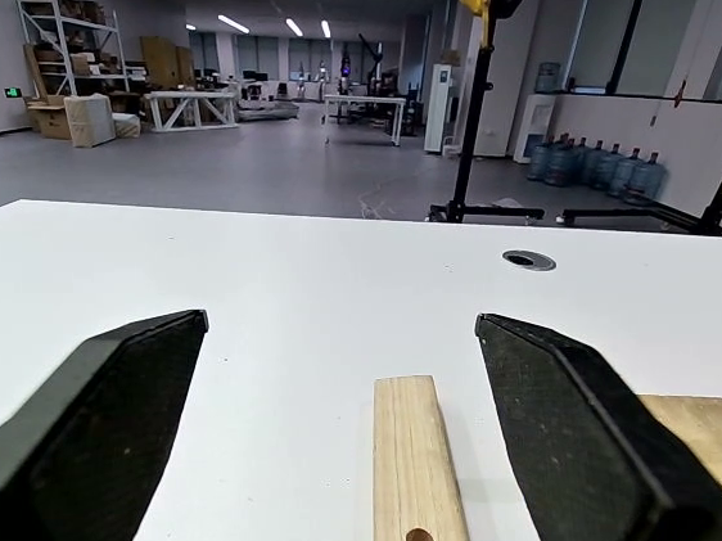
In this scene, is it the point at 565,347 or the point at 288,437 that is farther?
the point at 288,437

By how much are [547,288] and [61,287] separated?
1.539 ft

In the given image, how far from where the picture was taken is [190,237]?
474mm

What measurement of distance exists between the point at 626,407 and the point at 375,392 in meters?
0.175

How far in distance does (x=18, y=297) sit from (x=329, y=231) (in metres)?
0.325

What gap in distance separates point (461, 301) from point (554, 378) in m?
0.309

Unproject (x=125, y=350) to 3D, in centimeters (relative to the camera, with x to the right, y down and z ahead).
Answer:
(-4.0, 1.3, 6.4)

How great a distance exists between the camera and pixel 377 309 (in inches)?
13.69

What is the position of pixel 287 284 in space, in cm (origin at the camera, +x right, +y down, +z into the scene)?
(-7.3, 1.4, 37.8)

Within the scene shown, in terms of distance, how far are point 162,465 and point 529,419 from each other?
0.234 feet

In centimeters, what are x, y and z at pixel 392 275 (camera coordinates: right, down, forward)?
(3.3, 0.6, 40.9)

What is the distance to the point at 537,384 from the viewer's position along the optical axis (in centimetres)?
7.2

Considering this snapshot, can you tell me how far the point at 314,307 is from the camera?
34.4 centimetres

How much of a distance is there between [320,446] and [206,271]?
0.813 ft

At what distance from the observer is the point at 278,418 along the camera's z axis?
226mm

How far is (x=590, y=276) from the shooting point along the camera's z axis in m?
0.435

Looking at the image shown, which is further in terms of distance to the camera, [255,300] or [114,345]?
[255,300]

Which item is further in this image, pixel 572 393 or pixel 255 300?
pixel 255 300

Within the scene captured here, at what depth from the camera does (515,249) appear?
1.622 ft

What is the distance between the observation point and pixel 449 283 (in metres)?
0.401

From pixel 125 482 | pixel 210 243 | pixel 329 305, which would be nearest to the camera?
pixel 125 482

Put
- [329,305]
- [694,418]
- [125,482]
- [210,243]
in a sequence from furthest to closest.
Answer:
[210,243] > [329,305] > [694,418] > [125,482]

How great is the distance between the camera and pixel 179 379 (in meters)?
0.080
